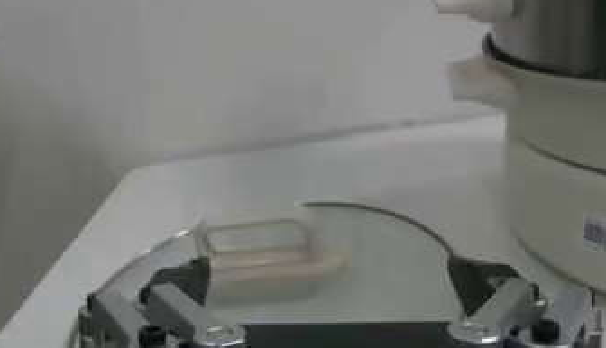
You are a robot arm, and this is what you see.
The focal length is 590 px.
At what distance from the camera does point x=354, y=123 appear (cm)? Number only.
74.6
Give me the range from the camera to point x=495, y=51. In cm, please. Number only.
40.5
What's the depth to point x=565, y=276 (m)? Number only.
0.409
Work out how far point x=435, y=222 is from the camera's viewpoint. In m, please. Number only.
0.513
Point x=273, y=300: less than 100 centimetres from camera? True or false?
true
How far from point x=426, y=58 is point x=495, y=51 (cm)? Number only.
31.2
